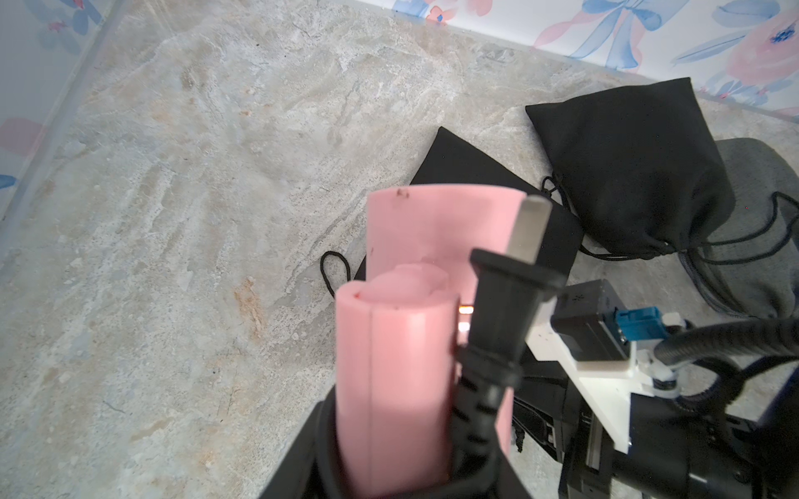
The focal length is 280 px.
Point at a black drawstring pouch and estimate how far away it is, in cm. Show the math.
Pixel: (628, 142)
Opposite edges: (612, 89), (658, 255)
Apparent size = sqrt((658 - 612)**2 + (255 - 89)**2) = 172 px
True size ~ 19.2 cm
Distance from the camera = focal length * true size / apparent size = 280 * 19.2 / 172 = 31.3 cm
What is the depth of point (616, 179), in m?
0.30
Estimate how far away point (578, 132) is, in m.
0.34
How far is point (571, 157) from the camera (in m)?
0.34
